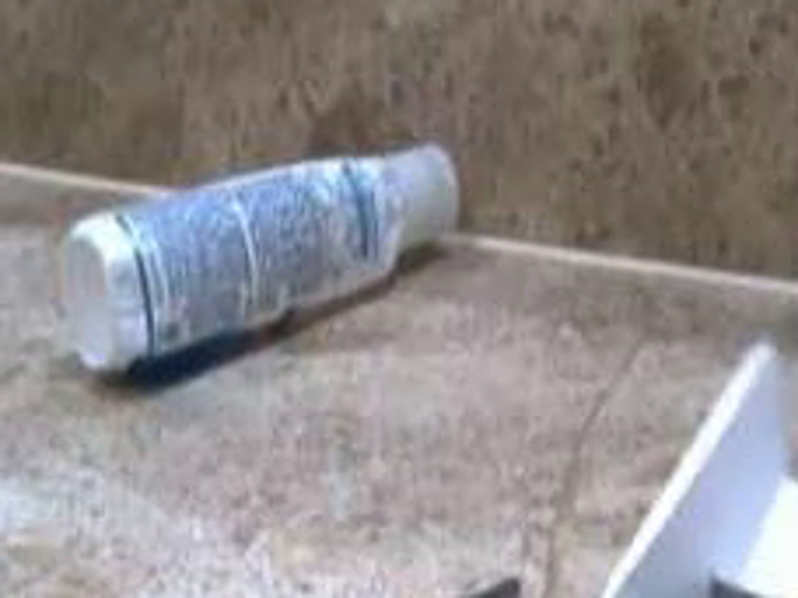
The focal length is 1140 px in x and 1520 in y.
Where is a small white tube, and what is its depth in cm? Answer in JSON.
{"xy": [183, 267], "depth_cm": 33.2}
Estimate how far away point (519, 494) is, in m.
0.301
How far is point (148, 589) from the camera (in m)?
0.263
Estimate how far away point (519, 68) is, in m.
0.419
